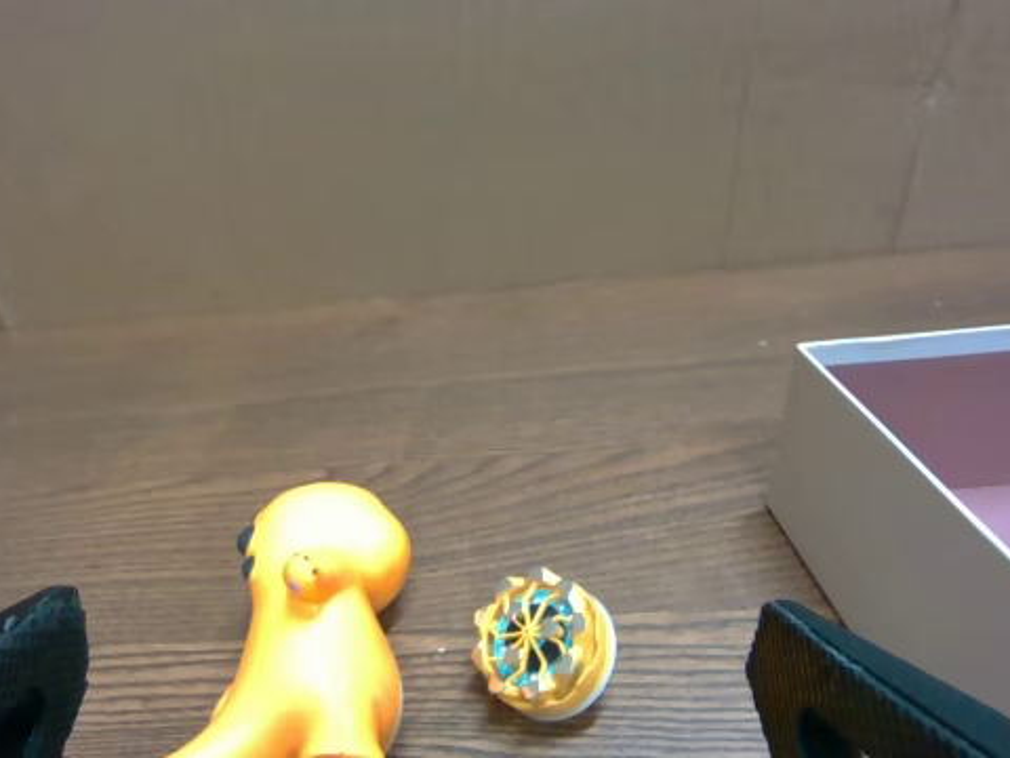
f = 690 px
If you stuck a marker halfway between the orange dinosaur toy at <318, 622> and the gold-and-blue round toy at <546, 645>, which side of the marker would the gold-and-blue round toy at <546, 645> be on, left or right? Right
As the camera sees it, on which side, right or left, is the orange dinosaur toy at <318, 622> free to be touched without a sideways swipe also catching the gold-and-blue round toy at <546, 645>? Left
